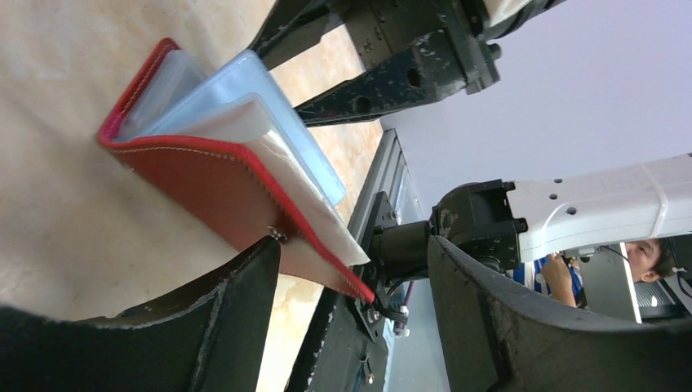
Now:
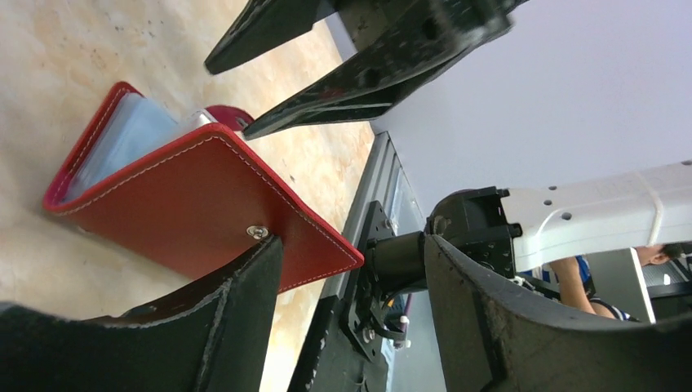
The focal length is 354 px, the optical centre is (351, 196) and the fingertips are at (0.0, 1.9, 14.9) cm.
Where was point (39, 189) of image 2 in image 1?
[96, 121]
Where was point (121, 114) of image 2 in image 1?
[167, 68]
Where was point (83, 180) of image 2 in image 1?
[135, 122]
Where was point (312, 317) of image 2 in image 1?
[320, 297]
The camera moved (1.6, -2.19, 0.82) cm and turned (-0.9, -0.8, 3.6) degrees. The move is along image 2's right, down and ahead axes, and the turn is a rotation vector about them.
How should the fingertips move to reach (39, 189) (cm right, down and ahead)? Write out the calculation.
Same point in image 1: (96, 121)
Lens distortion: small
With the camera's turn undone = (96, 121) rotated by (0.9, 0.8, -3.6) degrees = (98, 132)
Parallax in x = 98 - 39 = 59 px
Pixels from centre = 98 - 351 = -253 px
Depth = (focal length × move right - pixels from centre × move ahead) / parallax = (354 × 1.6 - (-253) × 0.82) / 59 = (566.4 - (-207.46)) / 59 = 773.86 / 59 = 13.1 cm
Right of the camera ≈ -11.7 cm
Down from the camera ≈ -0.2 cm
From the fingertips = (right, down, depth) - fingertips = (-11.7, -0.2, 13.1) - (0.0, 1.9, 14.9) = (-11.7, -2.1, -1.8) cm
Is that point where the fingertips would close? no
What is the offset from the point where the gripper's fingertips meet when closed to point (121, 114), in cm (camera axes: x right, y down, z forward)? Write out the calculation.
Same point in image 1: (167, 68)
Lens distortion: small
With the camera's turn undone = (167, 68) rotated by (0.9, 0.8, -3.6) degrees = (164, 74)
Parallax in x = 164 - 121 = 43 px
Pixels from centre = 164 - 351 = -187 px
Depth = (focal length × move right - pixels from centre × move ahead) / parallax = (354 × 1.6 - (-187) × 0.82) / 43 = (566.4 - (-153.34)) / 43 = 719.74 / 43 = 16.7 cm
Right of the camera ≈ -11.0 cm
Down from the camera ≈ -3.9 cm
From the fingertips = (right, down, depth) - fingertips = (-11.0, -3.9, 16.7) - (0.0, 1.9, 14.9) = (-11.0, -5.8, 1.8) cm
Is that point where the fingertips would close? no
